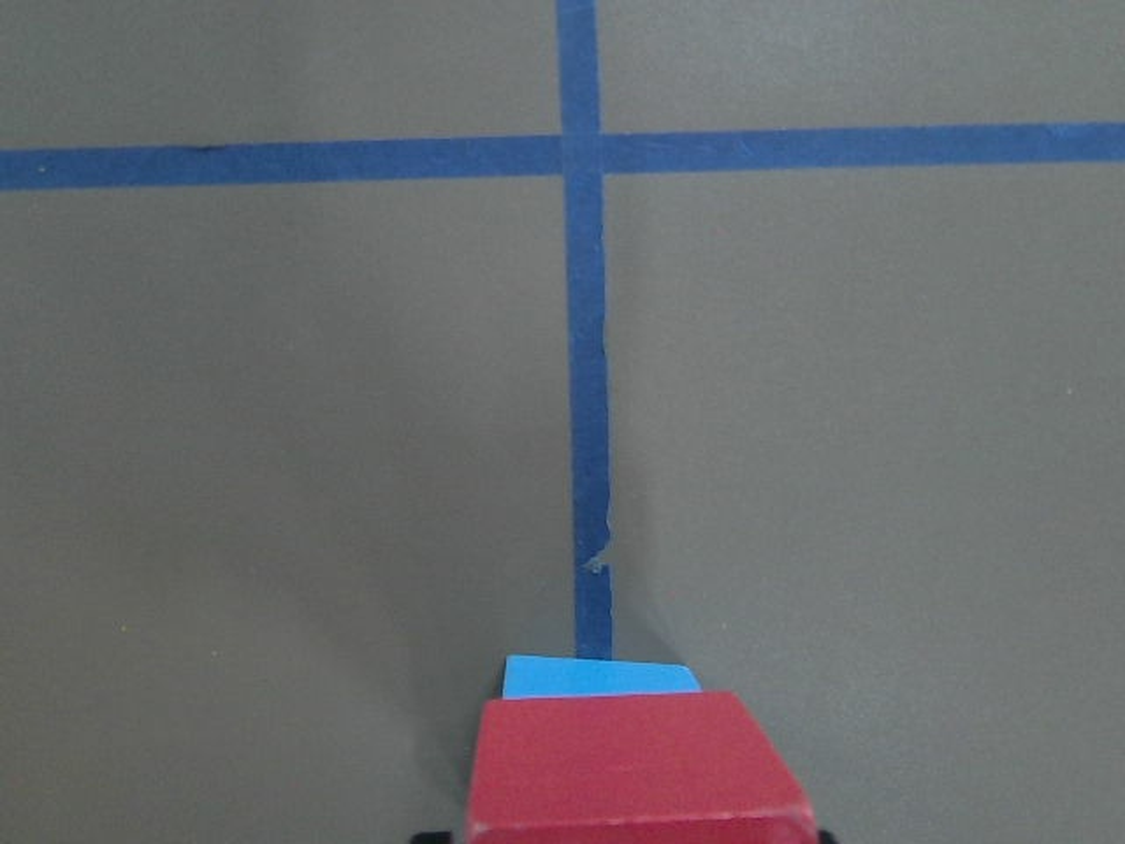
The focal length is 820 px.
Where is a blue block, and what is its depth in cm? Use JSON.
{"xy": [595, 677], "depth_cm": 20.6}
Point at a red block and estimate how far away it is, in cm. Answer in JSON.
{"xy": [631, 765], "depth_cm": 13.3}
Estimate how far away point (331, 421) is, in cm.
20.9
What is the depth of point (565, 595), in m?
0.21
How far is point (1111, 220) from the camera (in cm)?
21.0
